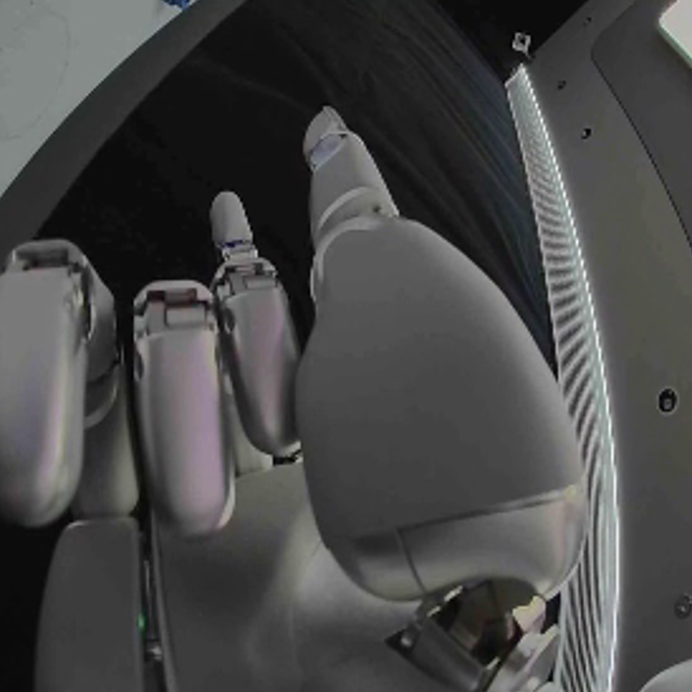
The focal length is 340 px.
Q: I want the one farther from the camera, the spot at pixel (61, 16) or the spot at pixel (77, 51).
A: the spot at pixel (77, 51)
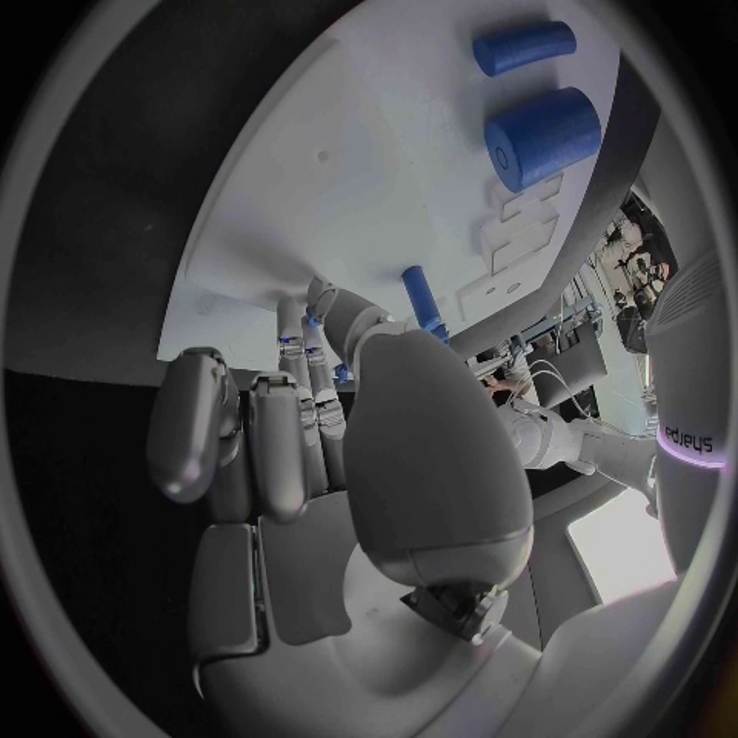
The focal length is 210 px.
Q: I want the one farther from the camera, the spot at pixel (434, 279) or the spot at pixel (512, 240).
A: the spot at pixel (434, 279)
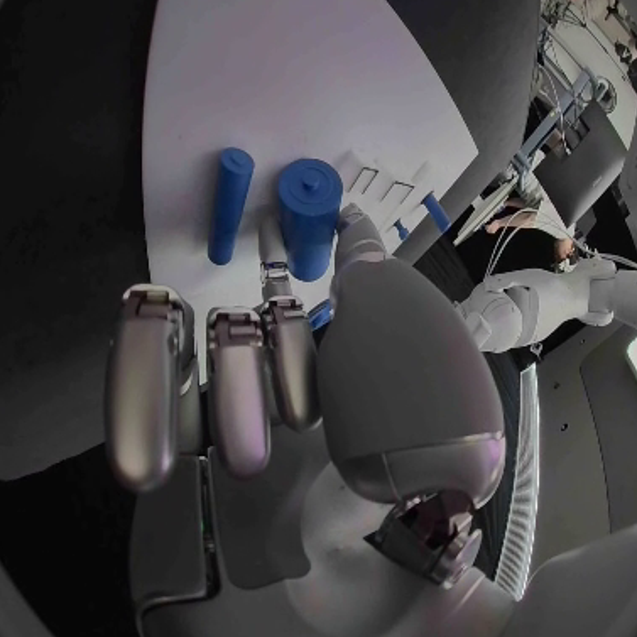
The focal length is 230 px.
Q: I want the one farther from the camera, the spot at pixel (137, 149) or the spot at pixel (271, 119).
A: the spot at pixel (271, 119)
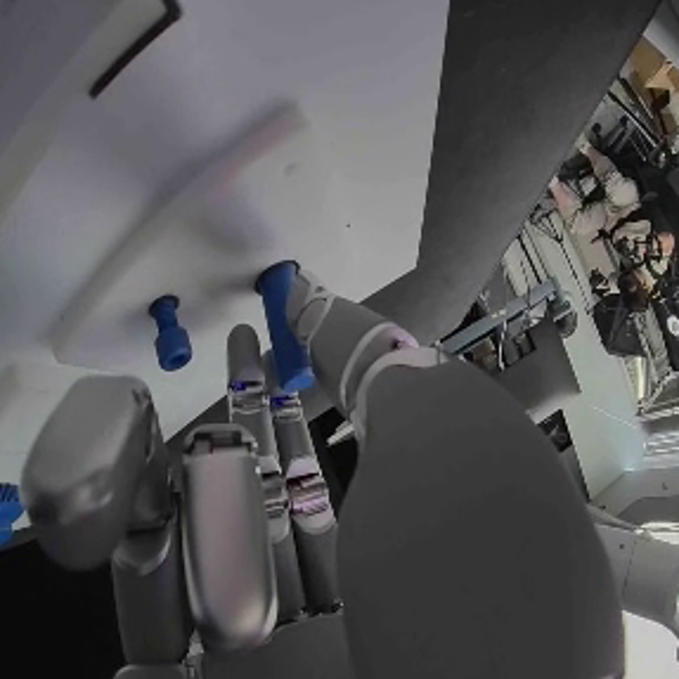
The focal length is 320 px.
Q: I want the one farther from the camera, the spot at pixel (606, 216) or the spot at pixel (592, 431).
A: the spot at pixel (592, 431)
